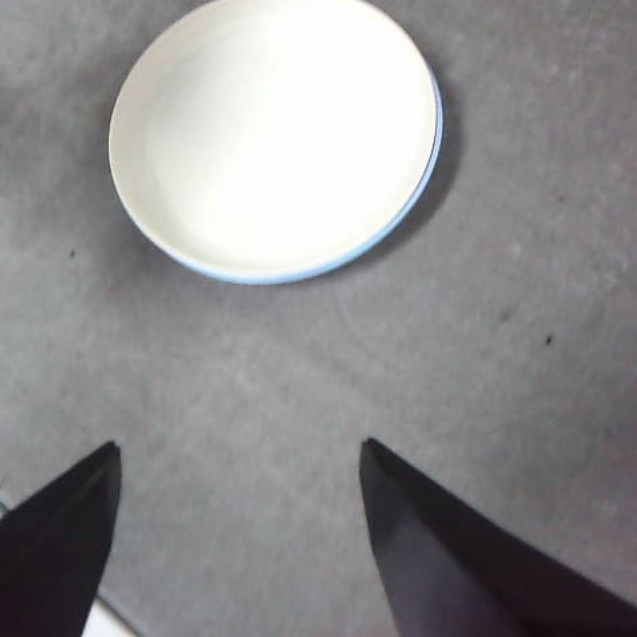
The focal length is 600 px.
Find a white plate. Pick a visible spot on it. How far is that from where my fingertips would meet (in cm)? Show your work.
Where the fingertips would meet: at (242, 460), depth ~ 12.3 cm
White plate: at (274, 133), depth ~ 40.0 cm
Forward = object depth - fingertip depth = 40.0 - 12.3 = 27.7 cm
Right of the fingertips ~ 2.3 cm
Down from the fingertips ~ -15.2 cm
Straight-line distance = sqrt(forward**2 + right**2 + down**2) = sqrt(27.7**2 + 2.3**2 + (-15.2)**2) = 31.7 cm
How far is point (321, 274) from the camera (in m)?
0.364
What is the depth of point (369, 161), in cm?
37.0
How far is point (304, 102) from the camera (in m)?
0.402
